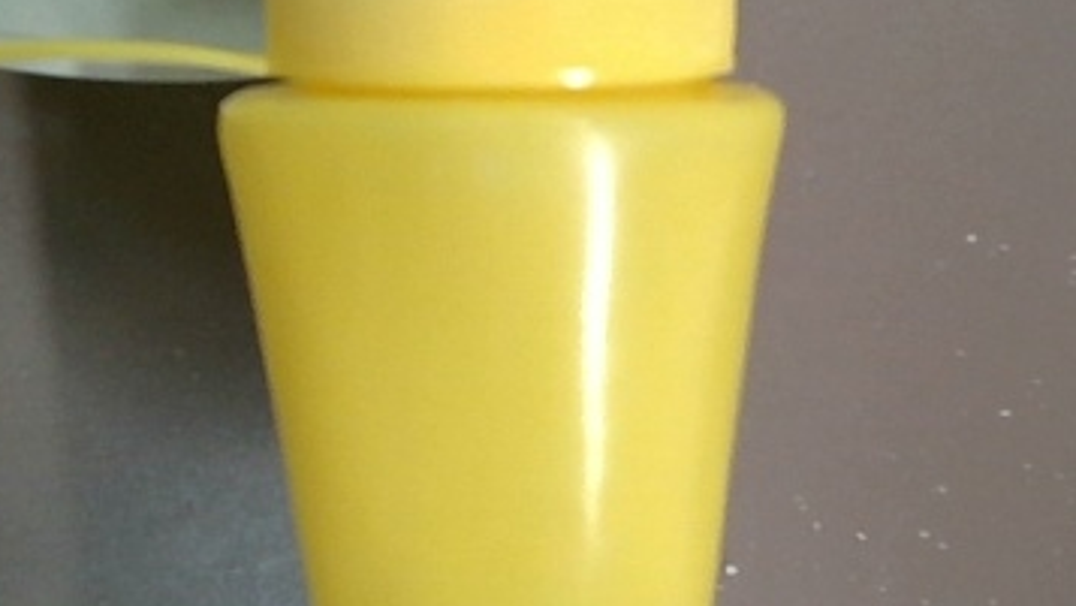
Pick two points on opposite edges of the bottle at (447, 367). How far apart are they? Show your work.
Physical size ≈ 3.4 cm
Endpoints: (266, 367), (742, 367)
Apparent size = 742 - 266 = 476 px
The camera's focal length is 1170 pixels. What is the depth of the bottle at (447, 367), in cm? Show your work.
Distance = focal length * physical size / apparent size = 1170 * 3.4 / 476 = 8.4 cm
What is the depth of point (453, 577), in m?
0.080
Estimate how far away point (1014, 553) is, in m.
0.309
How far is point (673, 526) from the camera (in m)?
0.085
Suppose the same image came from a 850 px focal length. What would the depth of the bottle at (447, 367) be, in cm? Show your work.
Distance = focal length * physical size / apparent size = 850 * 3.4 / 476 = 6.1 cm
